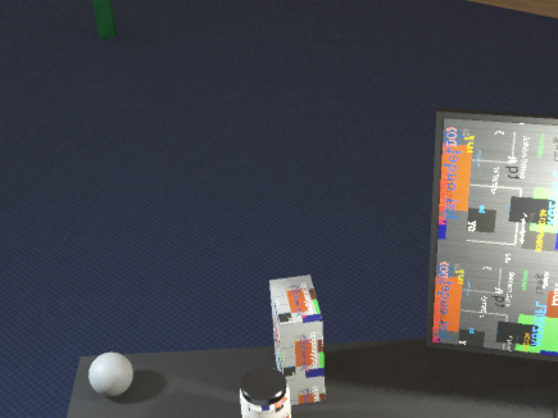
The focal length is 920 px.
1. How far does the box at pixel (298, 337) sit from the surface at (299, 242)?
About 1.41 m.
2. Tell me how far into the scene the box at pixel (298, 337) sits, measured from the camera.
About 1.31 m.
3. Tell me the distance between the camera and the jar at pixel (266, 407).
About 1.28 m.
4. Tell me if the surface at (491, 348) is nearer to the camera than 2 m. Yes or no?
Yes.
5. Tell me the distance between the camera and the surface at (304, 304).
About 1.32 m.
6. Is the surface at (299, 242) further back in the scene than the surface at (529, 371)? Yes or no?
Yes.
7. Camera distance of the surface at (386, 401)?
About 1.38 m.
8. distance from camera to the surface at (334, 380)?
About 1.43 m.
